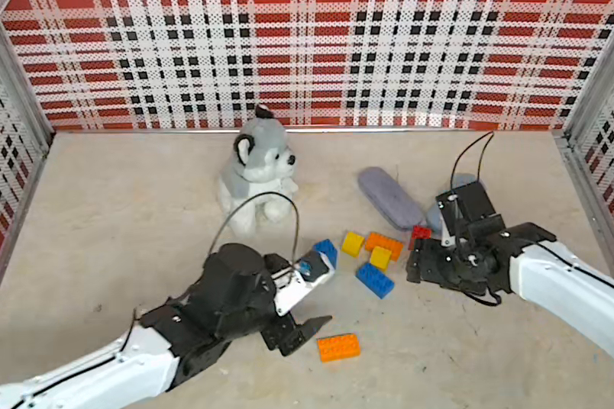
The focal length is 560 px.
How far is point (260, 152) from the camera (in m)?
0.937
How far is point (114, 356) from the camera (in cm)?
54.0
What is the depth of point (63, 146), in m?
1.243
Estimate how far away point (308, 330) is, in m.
0.731
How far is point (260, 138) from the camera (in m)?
0.937
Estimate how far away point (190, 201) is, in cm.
112.5
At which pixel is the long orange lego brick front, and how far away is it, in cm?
(332, 347), 90.6 cm
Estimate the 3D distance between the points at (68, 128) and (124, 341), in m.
0.825
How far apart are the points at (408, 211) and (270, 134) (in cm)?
31.1
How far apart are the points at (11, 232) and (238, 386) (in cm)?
58.6
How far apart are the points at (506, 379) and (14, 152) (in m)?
1.026
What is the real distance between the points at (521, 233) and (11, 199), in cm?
97.7
